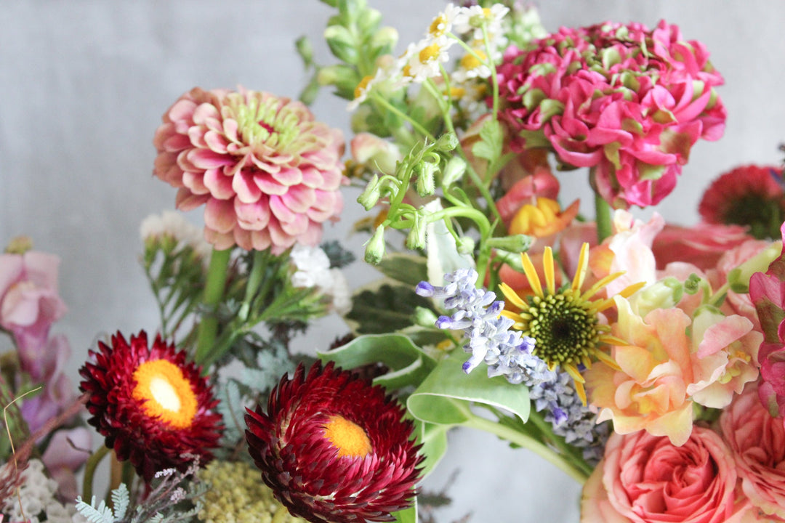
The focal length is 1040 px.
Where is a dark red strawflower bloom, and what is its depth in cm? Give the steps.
Position in the image: (150, 404)
Endpoints: (98, 342), (205, 463)
Apparent span = sqrt((205 - 98)^2 + (463 - 342)^2) = 162 px
True span ≈ 4.8 cm
Distance = focal length * true span / apparent span = 1040 * 4.8 / 162 = 30.8 cm
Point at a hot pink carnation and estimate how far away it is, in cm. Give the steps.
Position in the image: (614, 104)
Endpoints: (499, 82), (724, 126)
Apparent span = sqrt((724 - 499)^2 + (126 - 82)^2) = 229 px
True span ≈ 7.3 cm
Distance = focal length * true span / apparent span = 1040 * 7.3 / 229 = 33.2 cm
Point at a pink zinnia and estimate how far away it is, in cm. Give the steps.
Position in the image: (251, 168)
Endpoints: (163, 122), (339, 211)
Apparent span = sqrt((339 - 163)^2 + (211 - 122)^2) = 197 px
True span ≈ 6.4 cm
Distance = focal length * true span / apparent span = 1040 * 6.4 / 197 = 33.8 cm
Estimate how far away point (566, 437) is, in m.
0.33
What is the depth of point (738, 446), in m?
0.31
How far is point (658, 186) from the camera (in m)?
0.34
